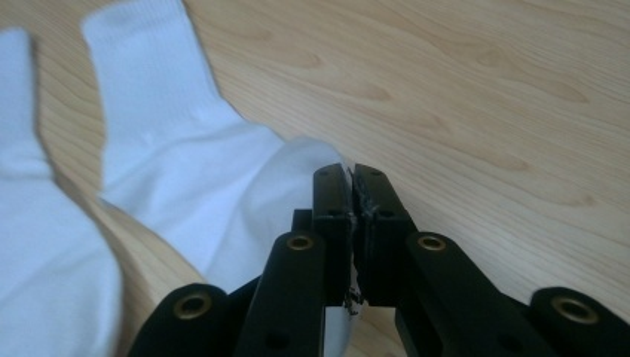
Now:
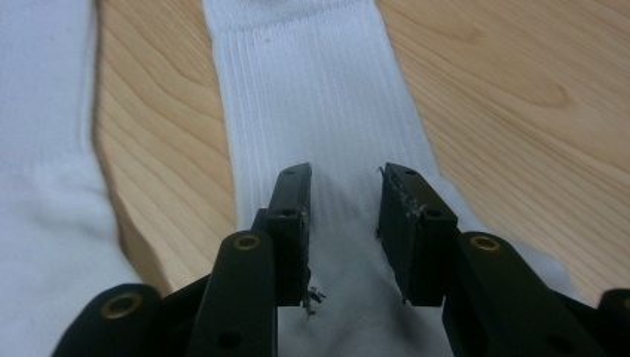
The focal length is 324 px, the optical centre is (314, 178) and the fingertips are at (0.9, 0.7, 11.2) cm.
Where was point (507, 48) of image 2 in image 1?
[286, 39]
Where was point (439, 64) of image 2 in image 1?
[246, 55]
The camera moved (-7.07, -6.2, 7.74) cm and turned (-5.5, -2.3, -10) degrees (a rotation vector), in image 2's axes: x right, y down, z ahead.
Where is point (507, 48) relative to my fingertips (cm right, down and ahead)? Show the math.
Same point in image 1: (286, 39)
Lens distortion: small
Corrected for the turn = (286, 39) rotated by (5.5, 2.3, 10) degrees = (326, -1)
Disparity in x = 326 − 507 = -181 px
Pixels from centre = 326 − 314 = 12 px
Depth = (focal length × move right − pixels from centre × move ahead) ÷ disparity = (324 × (-7.07) − 12 × 7.74) ÷ (-181) = (-2290.68 − 92.88) ÷ (-181) = -2383.56 ÷ (-181) = 13.2 cm
Right of the camera = (x − centre x) × depth ÷ focal length = (507 − 314) × 13.2 ÷ 324 = 7.9 cm
Down from the camera = (y − centre y) × depth ÷ focal length = (48 − 178) × 13.2 ÷ 324 = -5.3 cm
Offset = (right, down, depth) − fingertips = (7.9, -5.3, 13.2) − (0.9, 0.7, 11.2) = (7.0, -6.0, 2.0) cm
Would closing now pinch that exact spot? no
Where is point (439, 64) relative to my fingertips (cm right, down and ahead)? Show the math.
Same point in image 1: (246, 55)
Lens distortion: small
Corrected for the turn = (246, 55) rotated by (5.5, 2.3, 10) degrees = (283, 10)
Disparity in x = 283 − 439 = -156 px
Pixels from centre = 283 − 314 = -31 px
Depth = (focal length × move right − pixels from centre × move ahead) ÷ disparity = (324 × (-7.07) − (-31) × 7.74) ÷ (-156) = (-2290.68 − (-239.94)) ÷ (-156) = -2050.74 ÷ (-156) = 13.1 cm
Right of the camera = (x − centre x) × depth ÷ focal length = (439 − 314) × 13.1 ÷ 324 = 5.1 cm
Down from the camera = (y − centre y) × depth ÷ focal length = (64 − 178) × 13.1 ÷ 324 = -4.6 cm
Offset = (right, down, depth) − fingertips = (5.1, -4.6, 13.1) − (0.9, 0.7, 11.2) = (4.2, -5.3, 1.9) cm
Would closing now pinch that exact spot? no
